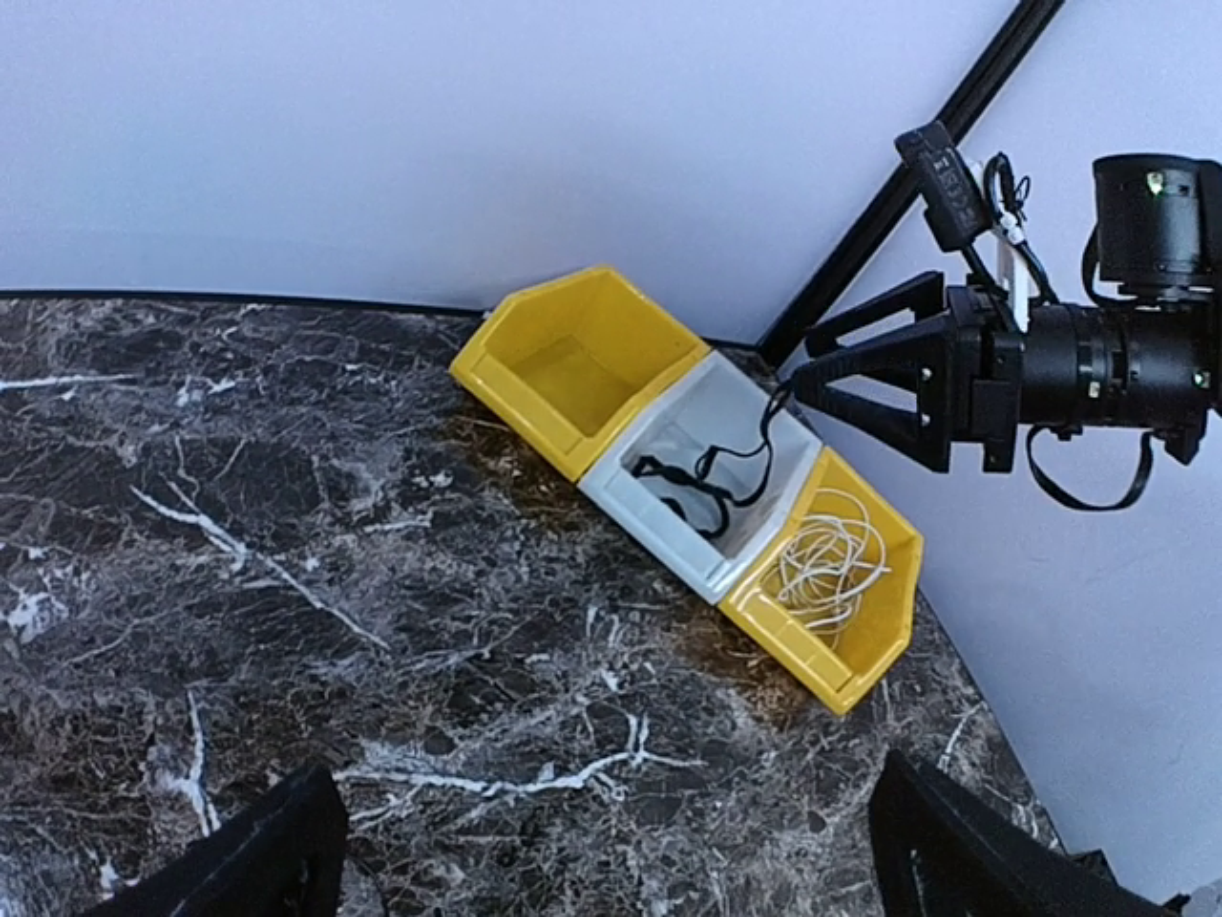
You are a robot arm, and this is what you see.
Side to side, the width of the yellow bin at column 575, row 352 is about twelve centimetres.
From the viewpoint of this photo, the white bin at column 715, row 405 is fifty-four centimetres away.
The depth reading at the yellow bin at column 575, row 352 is fifty-seven centimetres.
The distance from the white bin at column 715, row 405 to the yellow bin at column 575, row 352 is thirteen centimetres.
